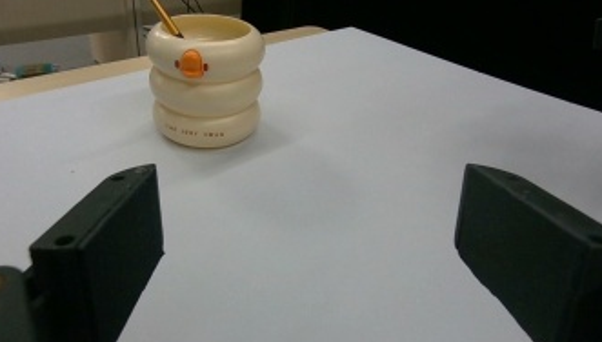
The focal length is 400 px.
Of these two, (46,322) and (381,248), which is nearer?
(46,322)

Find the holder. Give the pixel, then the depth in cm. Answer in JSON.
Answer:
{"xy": [206, 80], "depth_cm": 31.2}

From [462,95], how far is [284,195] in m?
0.33

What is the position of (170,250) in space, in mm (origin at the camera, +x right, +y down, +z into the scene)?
(-87, 52, 259)

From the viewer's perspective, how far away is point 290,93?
1.562 ft

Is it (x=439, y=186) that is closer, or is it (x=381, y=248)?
(x=381, y=248)

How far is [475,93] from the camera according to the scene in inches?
21.17

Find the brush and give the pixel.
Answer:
(157, 4)

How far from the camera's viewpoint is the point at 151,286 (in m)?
0.23

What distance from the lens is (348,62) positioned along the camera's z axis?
58.8 centimetres

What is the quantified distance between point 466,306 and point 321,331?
9.6 centimetres

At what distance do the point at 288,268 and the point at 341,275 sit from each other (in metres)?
0.04

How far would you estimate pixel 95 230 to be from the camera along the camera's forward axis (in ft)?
0.22

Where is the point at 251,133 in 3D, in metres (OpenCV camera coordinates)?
(-0.049, -0.037, 0.391)

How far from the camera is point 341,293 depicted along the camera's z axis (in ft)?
0.82

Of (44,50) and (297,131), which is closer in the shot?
(297,131)

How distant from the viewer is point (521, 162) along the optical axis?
0.40 meters

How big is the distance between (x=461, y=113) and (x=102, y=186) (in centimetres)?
46.7

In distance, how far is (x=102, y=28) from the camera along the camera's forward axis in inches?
60.66
